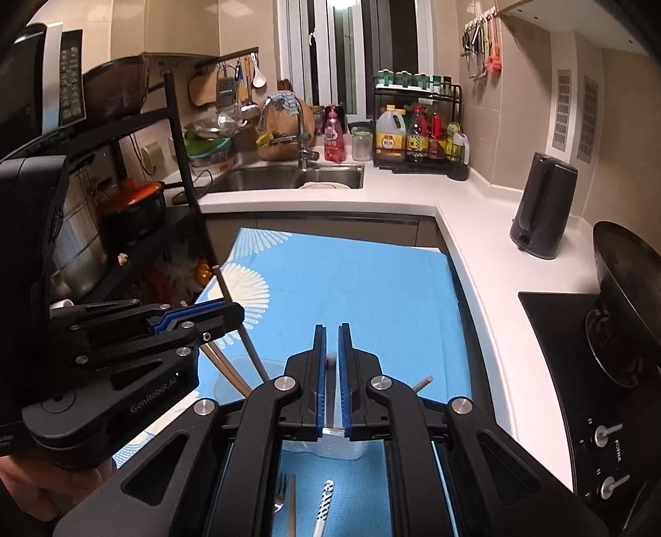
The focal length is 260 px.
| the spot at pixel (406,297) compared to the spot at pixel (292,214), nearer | the spot at pixel (406,297) |
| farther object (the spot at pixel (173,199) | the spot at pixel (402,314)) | the spot at pixel (173,199) |
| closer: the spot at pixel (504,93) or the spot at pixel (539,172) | the spot at pixel (539,172) |
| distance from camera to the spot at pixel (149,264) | 62.2 cm |
